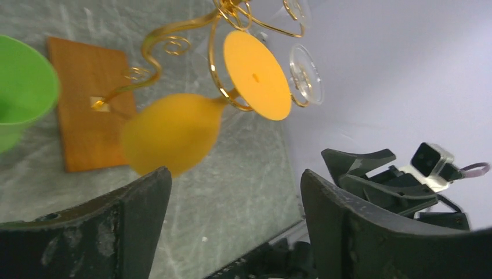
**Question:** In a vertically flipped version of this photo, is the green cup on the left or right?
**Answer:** left

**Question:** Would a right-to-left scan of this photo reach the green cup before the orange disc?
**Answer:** no

